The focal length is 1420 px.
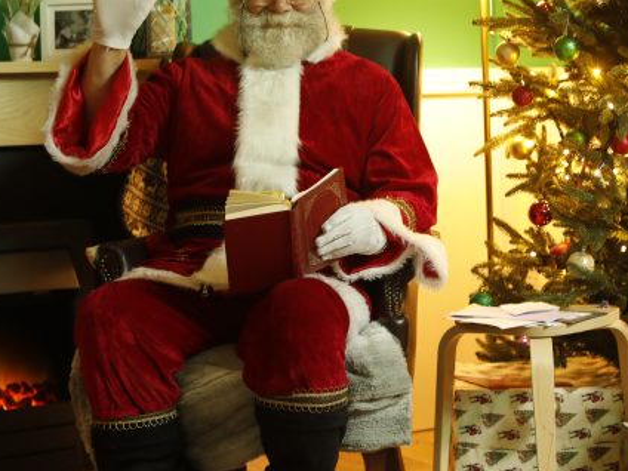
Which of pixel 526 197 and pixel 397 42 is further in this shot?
pixel 526 197

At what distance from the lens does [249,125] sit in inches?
113

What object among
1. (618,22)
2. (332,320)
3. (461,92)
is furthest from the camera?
(461,92)

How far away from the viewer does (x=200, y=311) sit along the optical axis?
2.74 metres

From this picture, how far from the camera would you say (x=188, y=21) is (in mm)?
3425

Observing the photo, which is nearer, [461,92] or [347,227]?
[347,227]

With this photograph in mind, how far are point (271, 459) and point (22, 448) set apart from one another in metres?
0.95

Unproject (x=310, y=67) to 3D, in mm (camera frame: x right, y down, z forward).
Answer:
(-7, -351, 2967)

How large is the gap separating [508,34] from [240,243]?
4.45 ft

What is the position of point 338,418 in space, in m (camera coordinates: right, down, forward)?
(0.04, 0.32, 2.50)

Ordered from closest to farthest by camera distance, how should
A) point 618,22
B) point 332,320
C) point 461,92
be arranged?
1. point 332,320
2. point 618,22
3. point 461,92

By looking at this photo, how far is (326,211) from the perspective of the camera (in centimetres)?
260

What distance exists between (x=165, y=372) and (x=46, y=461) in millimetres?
821

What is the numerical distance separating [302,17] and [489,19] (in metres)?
0.55

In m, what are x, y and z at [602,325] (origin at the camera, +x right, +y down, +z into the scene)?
(0.57, 0.18, 2.81)

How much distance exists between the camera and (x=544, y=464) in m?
2.67

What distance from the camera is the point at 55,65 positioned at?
3.26 m

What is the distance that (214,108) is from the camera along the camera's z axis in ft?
9.60

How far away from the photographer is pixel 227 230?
245cm

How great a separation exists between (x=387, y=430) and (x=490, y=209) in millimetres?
1154

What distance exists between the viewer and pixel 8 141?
329 cm

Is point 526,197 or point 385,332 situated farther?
point 526,197

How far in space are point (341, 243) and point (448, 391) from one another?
57 centimetres
